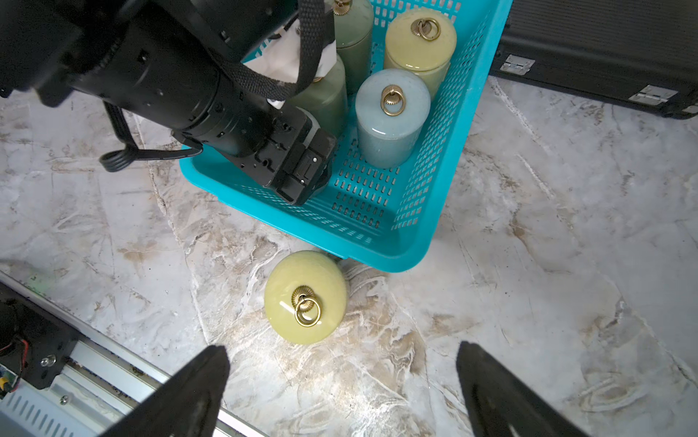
how far ahead along the gripper direction is the canister seen at (393, 101)
Answer: 21.3 cm
Looking at the image, how far left or right of the fingertips is the black case seen at (614, 52)?
Answer: 31.3 cm right
To point the jaws dead-on at the canister seen at (393, 101), how much should they move horizontally and vertically in the gripper frame?
Answer: 4.9 cm right / 7.5 cm up
How much farther forward along the gripper's axis is the black case seen at (614, 52) than the fingertips?
Answer: 27.5 cm
Relative to the TCP, is the teal basket seen at (372, 217) off to the right?
Answer: yes
Let me know the depth of the teal basket seen at (372, 217).
Answer: 32.7 cm
Using the camera on my hand, how far up or down is the black case seen at (614, 52) from where I point?
Answer: 12.1 cm up
